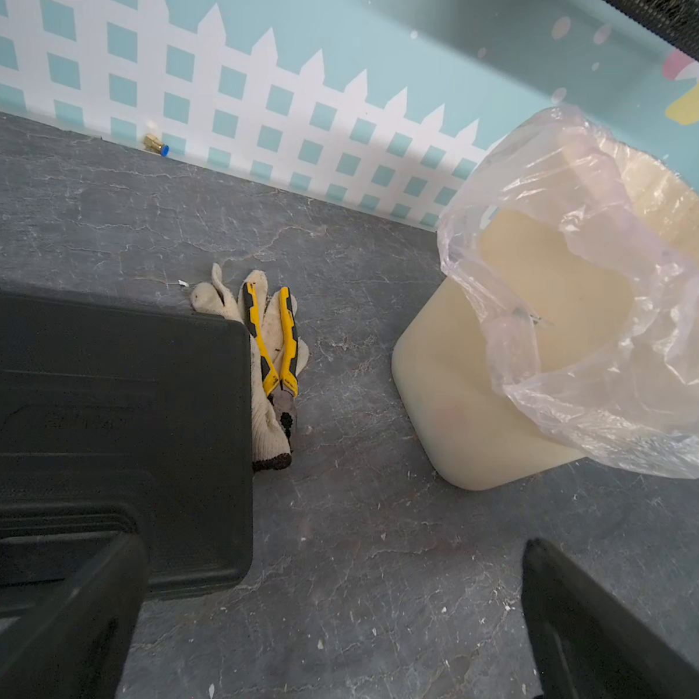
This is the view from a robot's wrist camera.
lateral offset of the black case at (8, 423) from the gripper fingers? Give it in cm. Tell me briefly.
Just about 19.0 cm to the left.

How much approach distance remains between the fingertips and the black case at (8, 423)? Give it in cm. Tell me briefly.
Close to 12.2 cm.

How far are the pincers' tips from the glove at (276, 435)? Give it in cm. Tell me briefly.
The fingertips are 23.8 cm from the glove at (276, 435).

